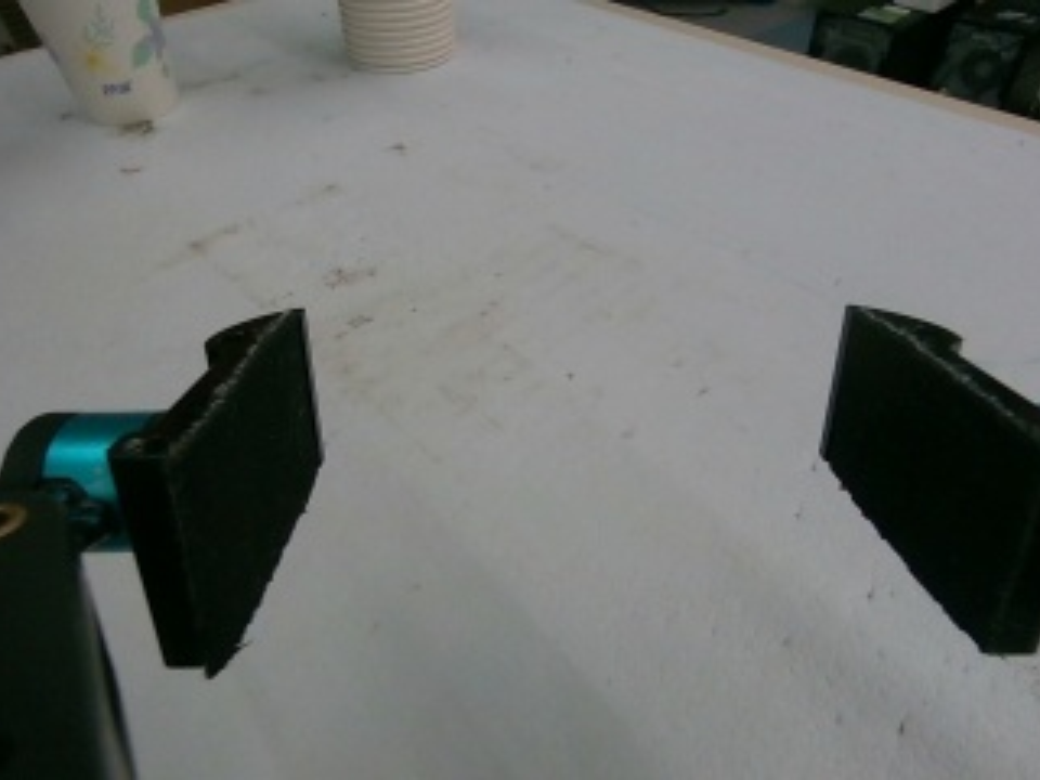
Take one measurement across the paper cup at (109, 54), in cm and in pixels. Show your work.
Real size ≈ 5.4 cm
Opposite edges: (61, 66), (162, 43)
Apparent size = √((162 - 61)² + (66 - 43)²) = 104 px
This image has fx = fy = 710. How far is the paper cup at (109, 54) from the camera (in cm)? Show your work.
Depth = focal length · real size / apparent size = 710 · 5.4 / 104 = 36.9 cm
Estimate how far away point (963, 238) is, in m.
0.297
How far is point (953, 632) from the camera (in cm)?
17.2
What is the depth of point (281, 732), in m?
0.160
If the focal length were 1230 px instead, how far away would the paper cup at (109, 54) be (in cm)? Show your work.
Depth = focal length · real size / apparent size = 1230 · 5.4 / 104 = 63.9 cm
